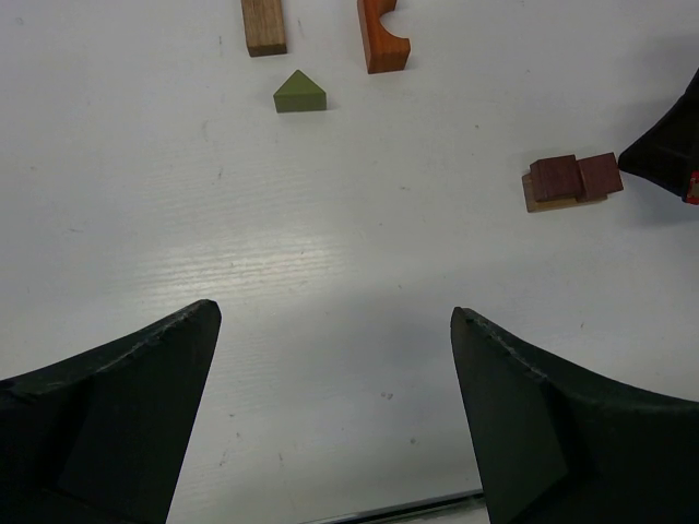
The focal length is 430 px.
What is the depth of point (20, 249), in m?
0.318
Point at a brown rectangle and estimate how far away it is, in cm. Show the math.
Position in the image: (263, 15)
Endpoints: (244, 29), (283, 24)
Apparent size = √((283 − 244)² + (29 − 24)²) = 39 px
Physical size ≈ 3.0 cm
Distance = focal length × physical size / apparent size = 430 × 3.0 / 39 = 33.1 cm
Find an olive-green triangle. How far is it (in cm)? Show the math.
Position in the image: (299, 93)
Endpoints: (276, 92), (322, 89)
Apparent size = √((322 − 276)² + (92 − 89)²) = 46 px
Physical size ≈ 3.3 cm
Distance = focal length × physical size / apparent size = 430 × 3.3 / 46 = 30.8 cm
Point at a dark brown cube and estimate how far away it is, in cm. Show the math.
Position in the image: (557, 179)
Endpoints: (531, 181), (580, 175)
Apparent size = √((580 − 531)² + (181 − 175)²) = 49 px
Physical size ≈ 3.4 cm
Distance = focal length × physical size / apparent size = 430 × 3.4 / 49 = 29.8 cm
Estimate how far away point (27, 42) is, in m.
0.326
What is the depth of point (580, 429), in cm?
6.5
